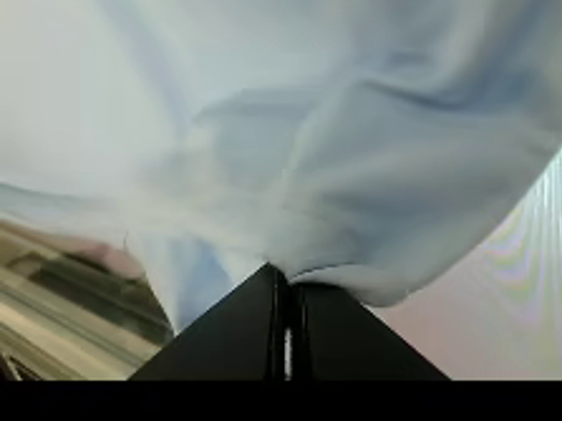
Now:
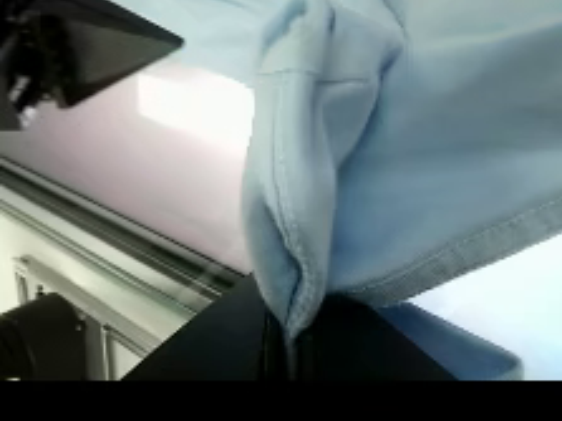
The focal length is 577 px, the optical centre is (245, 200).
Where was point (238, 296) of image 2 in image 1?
on the gripper
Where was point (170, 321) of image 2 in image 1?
[48, 327]
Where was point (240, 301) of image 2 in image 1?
on the gripper
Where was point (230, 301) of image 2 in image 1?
on the gripper
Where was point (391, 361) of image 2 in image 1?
on the gripper
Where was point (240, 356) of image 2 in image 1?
on the gripper
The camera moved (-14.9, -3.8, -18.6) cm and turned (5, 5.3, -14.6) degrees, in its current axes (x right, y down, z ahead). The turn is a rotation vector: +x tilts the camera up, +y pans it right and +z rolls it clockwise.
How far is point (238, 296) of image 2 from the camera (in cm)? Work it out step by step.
Same point in image 1: it moves with the camera, so can't triangulate
Estimated depth ≈ 14.5 cm
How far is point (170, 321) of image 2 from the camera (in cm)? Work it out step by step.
Same point in image 1: (48, 327)
Lens distortion: small
Corrected for the turn = (48, 327) rotated by (-5, -5.3, 14.6) degrees = (-52, 322)
Parallax in x = -52 − 170 = -222 px
Pixels from centre = -52 − 245 = -297 px
Depth = (focal length × move right − pixels from centre × move ahead) ÷ parallax = (577 × (-14.9) − (-297) × (-18.6)) ÷ (-222) = (-8597.3 − 5524.2) ÷ (-222) = -14121.5 ÷ (-222) = 63.6 cm
